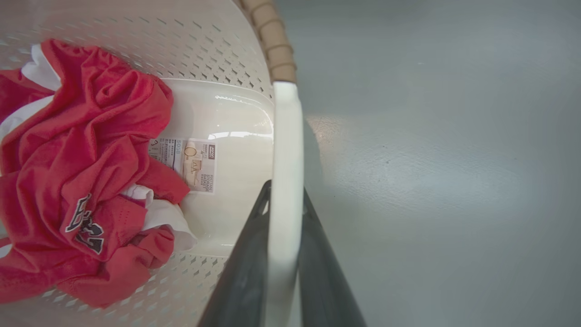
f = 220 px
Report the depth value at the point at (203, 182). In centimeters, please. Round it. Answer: approximately 23 centimeters
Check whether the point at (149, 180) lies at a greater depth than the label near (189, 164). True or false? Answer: false
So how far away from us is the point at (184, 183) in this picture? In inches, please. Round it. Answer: approximately 9 inches
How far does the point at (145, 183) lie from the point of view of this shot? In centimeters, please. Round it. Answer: approximately 19 centimeters
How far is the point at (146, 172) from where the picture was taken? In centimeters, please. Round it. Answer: approximately 19 centimeters
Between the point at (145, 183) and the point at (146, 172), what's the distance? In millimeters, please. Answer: approximately 9 millimeters
